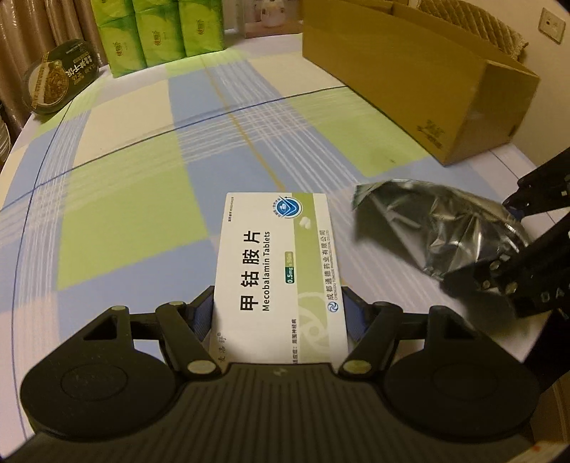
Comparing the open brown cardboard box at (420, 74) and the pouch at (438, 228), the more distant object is the open brown cardboard box.
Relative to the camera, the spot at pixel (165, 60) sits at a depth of 423mm.
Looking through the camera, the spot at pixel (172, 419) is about 41mm away.
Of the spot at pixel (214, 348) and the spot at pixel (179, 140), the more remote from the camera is the spot at pixel (179, 140).
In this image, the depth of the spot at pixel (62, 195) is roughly 227mm.
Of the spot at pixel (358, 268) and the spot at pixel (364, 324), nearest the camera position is the spot at pixel (364, 324).
